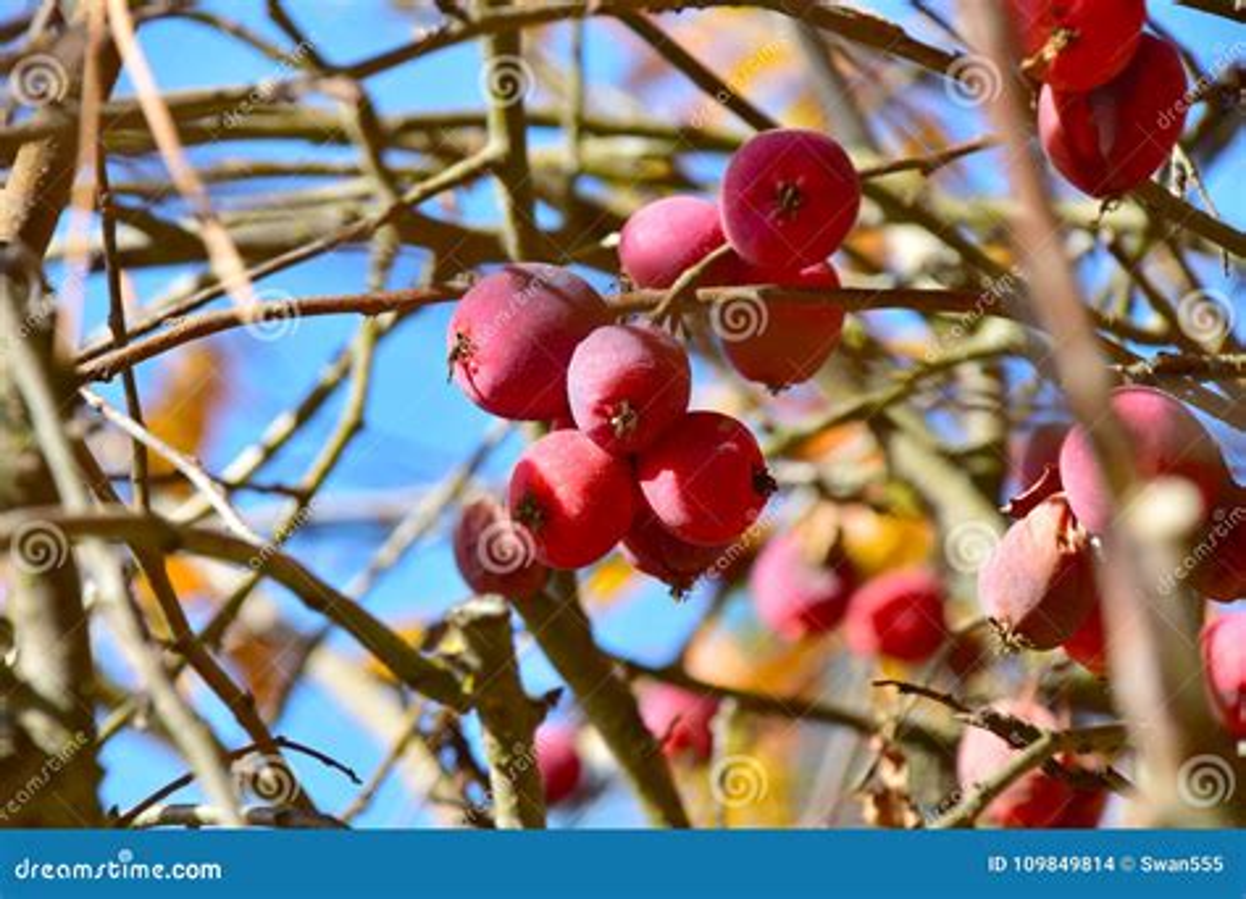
Q1. Report the depth value at the red crabapple near 1147,450.
A1. 0.451 m

Q2. From the camera, how far is pixel 721,272?
A2. 0.508 m

Q3. camera-to-pixel 603,692 minus camera-to-pixel 1205,511?
A3. 0.144 m

Q4. Estimate depth: the cluster of red crabapple near 647,377.
A4. 0.470 m

Q5. So how far away from us is pixel 519,290 in this picture?
A5. 0.487 m

Q6. Distance of pixel 721,272 relative to the red crabapple near 1147,450?
A6. 0.093 m

